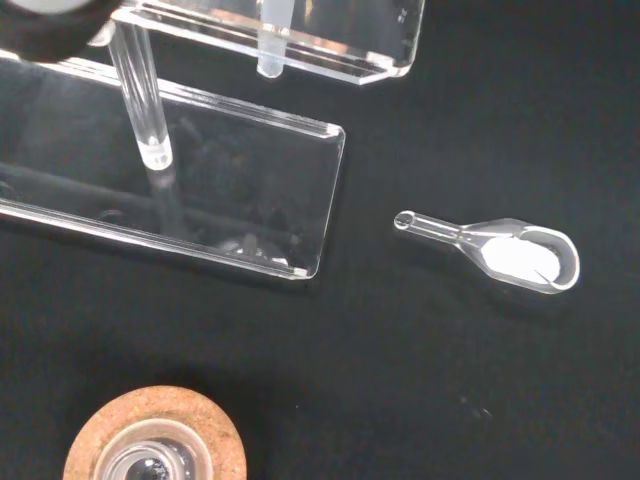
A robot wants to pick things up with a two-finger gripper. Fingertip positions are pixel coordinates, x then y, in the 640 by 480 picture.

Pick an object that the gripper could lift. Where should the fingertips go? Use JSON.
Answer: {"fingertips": [[506, 291], [523, 211]]}

